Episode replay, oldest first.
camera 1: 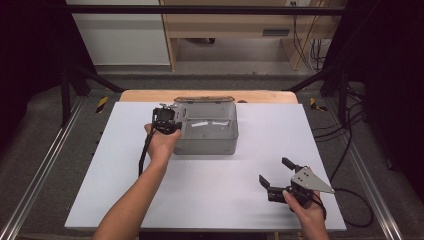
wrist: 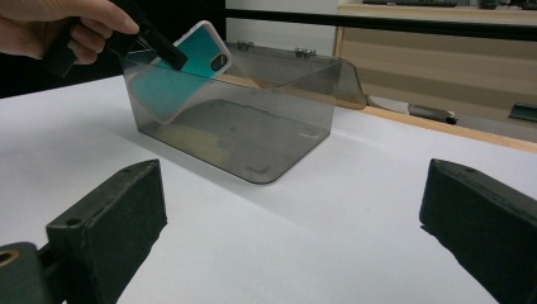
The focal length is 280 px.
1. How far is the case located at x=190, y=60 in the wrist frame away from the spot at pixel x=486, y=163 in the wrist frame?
38.6 cm
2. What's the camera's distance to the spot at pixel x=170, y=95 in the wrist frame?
29.0 cm
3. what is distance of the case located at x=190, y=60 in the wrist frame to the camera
36.9 cm
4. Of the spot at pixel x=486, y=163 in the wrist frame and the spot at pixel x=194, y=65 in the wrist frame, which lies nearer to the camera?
the spot at pixel x=486, y=163 in the wrist frame
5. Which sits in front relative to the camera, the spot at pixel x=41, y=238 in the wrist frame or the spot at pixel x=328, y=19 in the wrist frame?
the spot at pixel x=41, y=238 in the wrist frame
